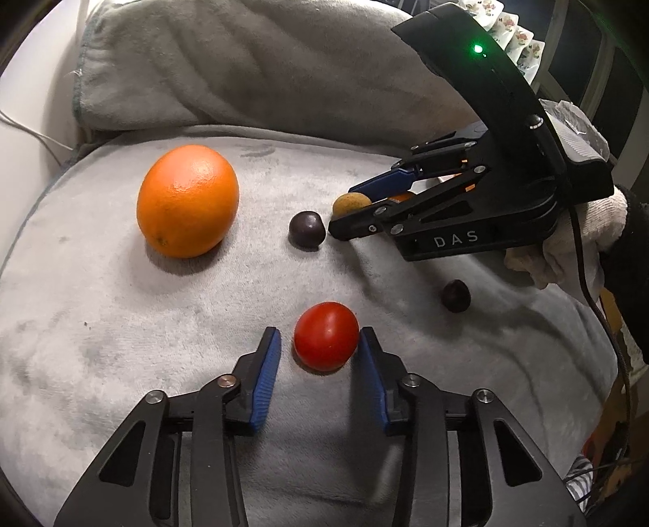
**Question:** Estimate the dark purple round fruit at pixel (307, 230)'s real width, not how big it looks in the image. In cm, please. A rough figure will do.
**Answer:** approximately 2cm

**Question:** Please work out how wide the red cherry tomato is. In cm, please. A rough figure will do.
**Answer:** approximately 3cm

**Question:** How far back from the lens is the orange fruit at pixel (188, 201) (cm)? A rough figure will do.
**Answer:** approximately 11cm

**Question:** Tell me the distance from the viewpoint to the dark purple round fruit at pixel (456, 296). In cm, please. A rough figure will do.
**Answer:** approximately 15cm

